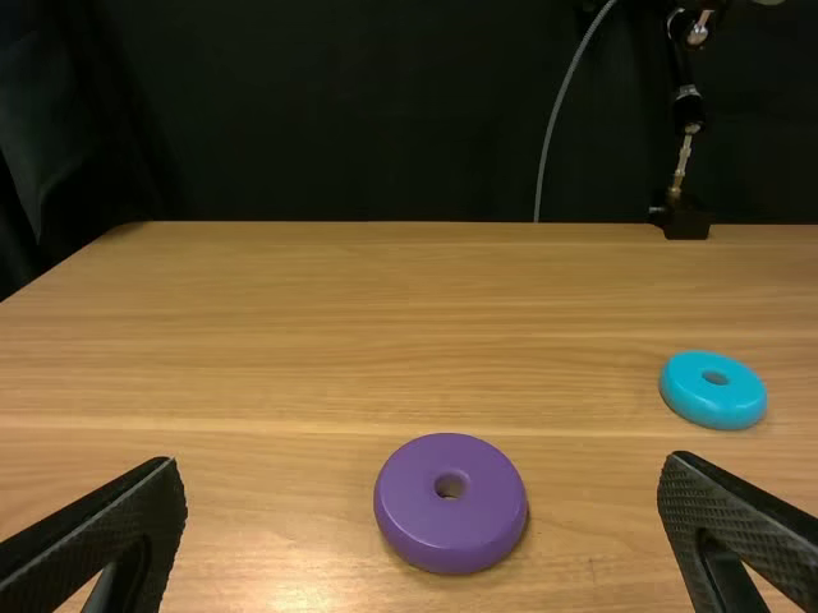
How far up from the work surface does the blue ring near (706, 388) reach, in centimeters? 2.0
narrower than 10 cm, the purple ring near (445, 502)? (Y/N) Y
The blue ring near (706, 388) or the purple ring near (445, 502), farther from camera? blue ring
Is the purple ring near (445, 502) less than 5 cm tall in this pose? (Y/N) Y
